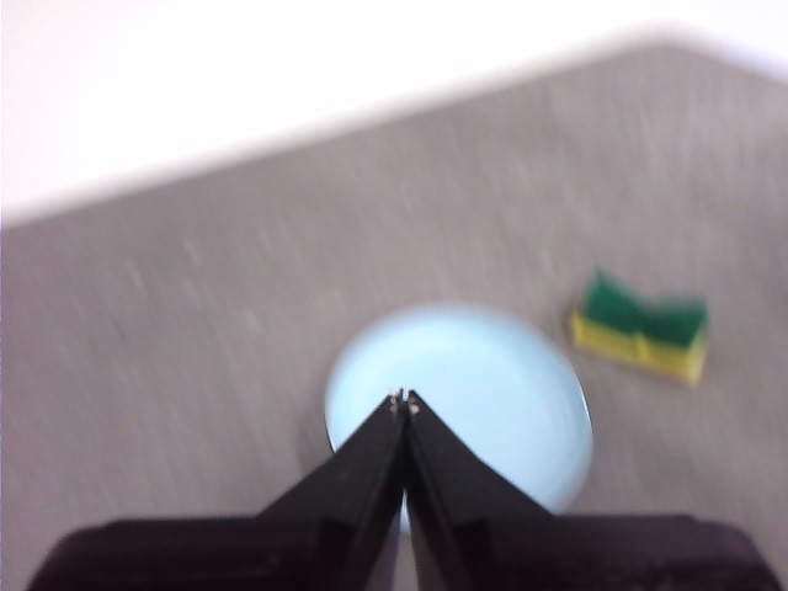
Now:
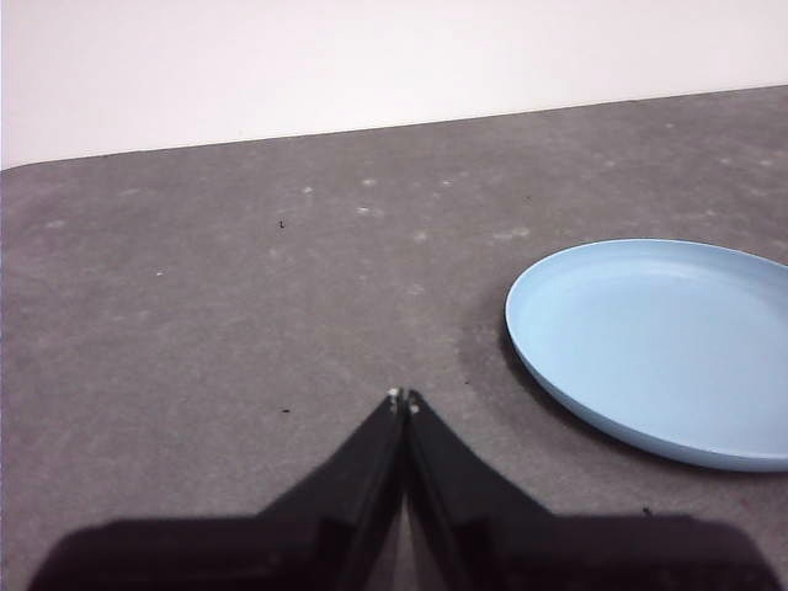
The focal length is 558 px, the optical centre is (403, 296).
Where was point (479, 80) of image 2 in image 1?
[285, 115]
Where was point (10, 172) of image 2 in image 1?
out of view
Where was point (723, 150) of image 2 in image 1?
[496, 174]
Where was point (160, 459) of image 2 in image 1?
out of view
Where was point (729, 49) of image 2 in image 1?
[501, 55]
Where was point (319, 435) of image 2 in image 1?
hidden
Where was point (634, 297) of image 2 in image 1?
[424, 366]
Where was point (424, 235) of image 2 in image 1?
[256, 319]
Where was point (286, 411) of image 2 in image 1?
hidden
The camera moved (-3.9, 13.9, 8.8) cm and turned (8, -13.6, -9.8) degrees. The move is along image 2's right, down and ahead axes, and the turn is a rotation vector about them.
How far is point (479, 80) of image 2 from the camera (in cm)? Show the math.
In image 1: (285, 115)
Lens distortion: small
Without the rotation = (285, 115) rotated by (-8, 13.6, 9.8) degrees = (445, 195)
Shift in y = 195 − 80 = 115 px
Pixels from centre = 195 − 296 = -101 px
Depth = (focal length × move down − pixels from centre × move ahead) ÷ shift = (558 × 13.9 − (-101) × 8.8) ÷ 115 = (7756.2 − (-888.8)) ÷ 115 = 8645 ÷ 115 = 75.2 cm
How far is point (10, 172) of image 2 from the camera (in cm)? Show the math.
In image 1: out of view, so can't triangulate
Depth ≈ 66.7 cm
